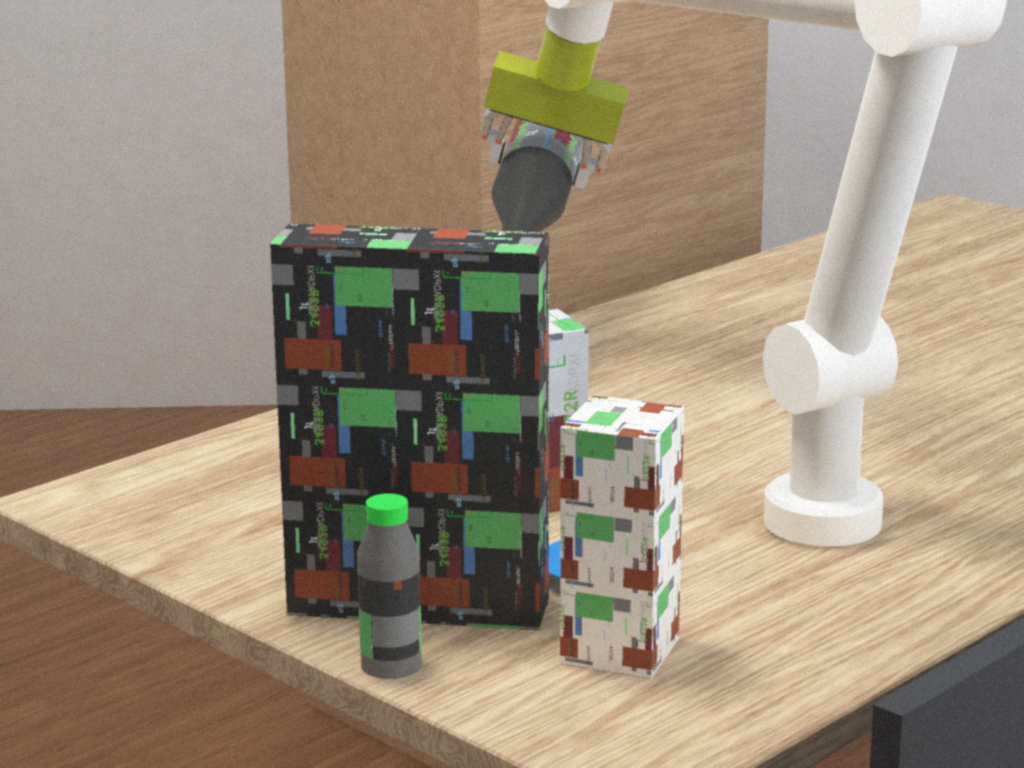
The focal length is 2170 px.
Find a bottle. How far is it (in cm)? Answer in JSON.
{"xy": [389, 591], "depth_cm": 159.5}
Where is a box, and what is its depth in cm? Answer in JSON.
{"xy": [620, 535], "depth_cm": 158.7}
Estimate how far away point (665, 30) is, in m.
3.02
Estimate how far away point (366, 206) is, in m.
3.00
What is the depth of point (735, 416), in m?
2.14
